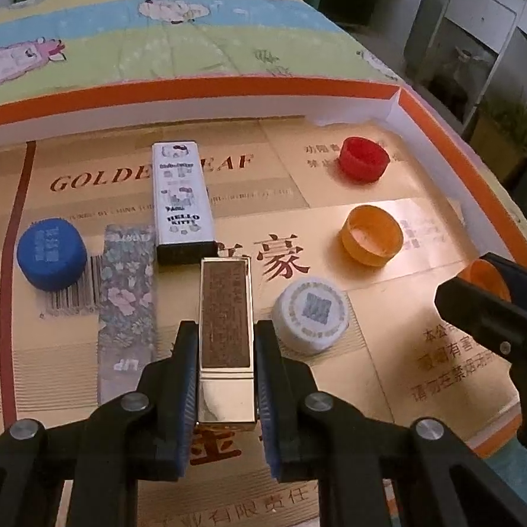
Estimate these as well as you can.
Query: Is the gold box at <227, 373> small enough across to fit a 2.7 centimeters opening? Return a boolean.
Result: true
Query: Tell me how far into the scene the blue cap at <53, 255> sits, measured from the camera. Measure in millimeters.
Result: 132 millimeters
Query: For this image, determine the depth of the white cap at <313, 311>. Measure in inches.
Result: 5.3 inches
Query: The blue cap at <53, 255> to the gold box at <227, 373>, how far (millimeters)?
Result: 82 millimeters
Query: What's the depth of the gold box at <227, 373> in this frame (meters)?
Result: 0.105 meters
